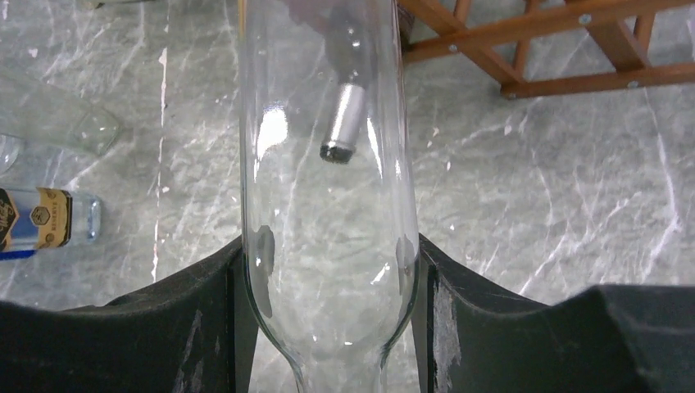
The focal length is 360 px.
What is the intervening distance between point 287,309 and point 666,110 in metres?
0.457

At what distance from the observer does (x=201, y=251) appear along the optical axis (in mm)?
408

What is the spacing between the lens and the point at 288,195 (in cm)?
11.5

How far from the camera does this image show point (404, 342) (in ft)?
1.239

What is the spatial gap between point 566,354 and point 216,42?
478 mm

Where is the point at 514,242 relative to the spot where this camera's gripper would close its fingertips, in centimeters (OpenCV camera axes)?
(17.6, 3.2, 22.7)

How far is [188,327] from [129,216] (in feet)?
1.374

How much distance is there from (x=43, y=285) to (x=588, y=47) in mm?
687

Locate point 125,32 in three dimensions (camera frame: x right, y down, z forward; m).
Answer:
(-0.287, -0.204, 0.442)

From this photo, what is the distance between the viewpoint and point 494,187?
1.257ft

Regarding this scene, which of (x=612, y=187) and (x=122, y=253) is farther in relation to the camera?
(x=122, y=253)

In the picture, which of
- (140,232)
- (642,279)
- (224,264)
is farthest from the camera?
(140,232)

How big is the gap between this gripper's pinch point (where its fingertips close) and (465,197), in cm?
26.8

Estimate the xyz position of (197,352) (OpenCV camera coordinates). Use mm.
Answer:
(-34, 34, 76)

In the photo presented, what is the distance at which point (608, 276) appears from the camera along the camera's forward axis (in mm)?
364

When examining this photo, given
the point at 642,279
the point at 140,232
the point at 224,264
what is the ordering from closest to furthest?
the point at 224,264, the point at 642,279, the point at 140,232

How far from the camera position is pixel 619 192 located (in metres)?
0.370

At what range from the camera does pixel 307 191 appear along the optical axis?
0.378ft

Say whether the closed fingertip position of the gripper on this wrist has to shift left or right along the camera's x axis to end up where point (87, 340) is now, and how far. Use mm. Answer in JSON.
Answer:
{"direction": "left", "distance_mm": 30}

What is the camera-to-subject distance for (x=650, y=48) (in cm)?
38.0

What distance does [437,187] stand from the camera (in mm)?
389

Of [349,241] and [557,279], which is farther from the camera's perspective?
[557,279]

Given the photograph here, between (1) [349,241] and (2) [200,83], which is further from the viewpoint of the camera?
(2) [200,83]

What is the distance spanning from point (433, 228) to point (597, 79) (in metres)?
0.203

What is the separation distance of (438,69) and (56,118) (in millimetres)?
402

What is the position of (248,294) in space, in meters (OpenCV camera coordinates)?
(-0.033, 0.031, 0.111)

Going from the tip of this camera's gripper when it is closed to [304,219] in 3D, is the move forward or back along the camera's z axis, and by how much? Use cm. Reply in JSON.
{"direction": "back", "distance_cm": 3.5}
